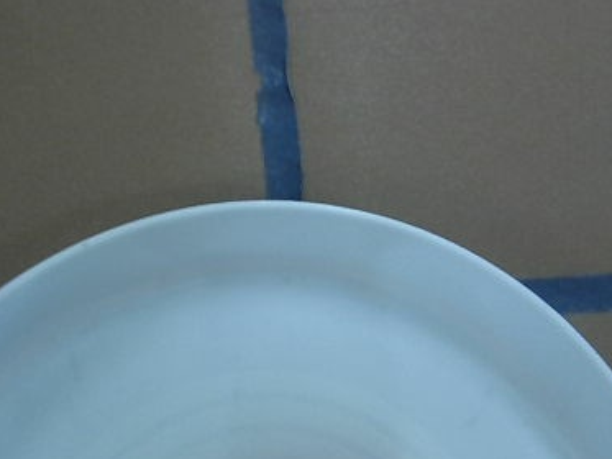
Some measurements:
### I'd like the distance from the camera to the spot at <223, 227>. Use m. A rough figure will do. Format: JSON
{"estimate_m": 0.18}

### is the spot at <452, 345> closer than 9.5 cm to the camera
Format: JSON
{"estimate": false}

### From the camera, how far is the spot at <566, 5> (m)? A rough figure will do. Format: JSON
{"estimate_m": 0.23}

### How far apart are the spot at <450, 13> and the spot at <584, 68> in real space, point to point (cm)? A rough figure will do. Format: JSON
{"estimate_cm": 4}

